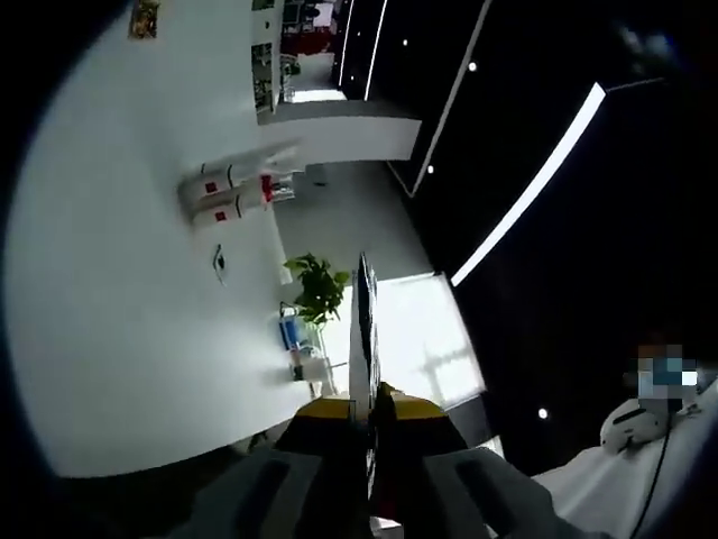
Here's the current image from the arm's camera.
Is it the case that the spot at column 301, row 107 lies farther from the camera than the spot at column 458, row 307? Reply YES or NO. NO
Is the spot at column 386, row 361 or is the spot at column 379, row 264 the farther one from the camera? the spot at column 379, row 264
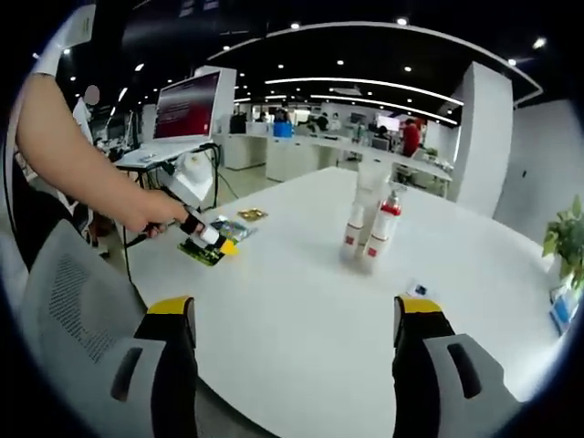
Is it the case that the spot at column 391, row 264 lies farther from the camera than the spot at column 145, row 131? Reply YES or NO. NO
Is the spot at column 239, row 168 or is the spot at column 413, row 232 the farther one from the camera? the spot at column 239, row 168
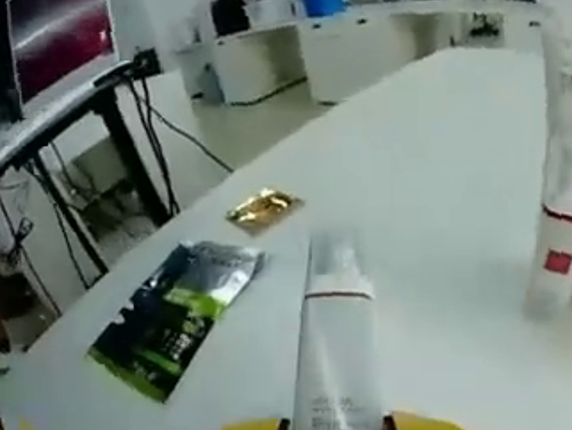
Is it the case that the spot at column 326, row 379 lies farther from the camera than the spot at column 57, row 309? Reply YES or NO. NO
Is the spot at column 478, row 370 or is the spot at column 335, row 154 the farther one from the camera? the spot at column 335, row 154
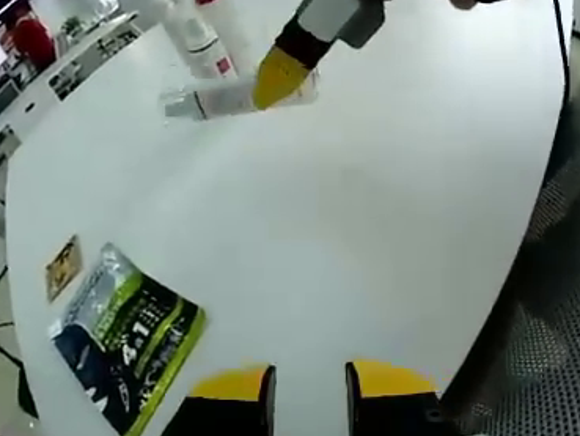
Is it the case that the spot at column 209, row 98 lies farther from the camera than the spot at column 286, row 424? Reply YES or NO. YES
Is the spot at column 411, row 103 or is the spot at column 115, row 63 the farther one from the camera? the spot at column 115, row 63
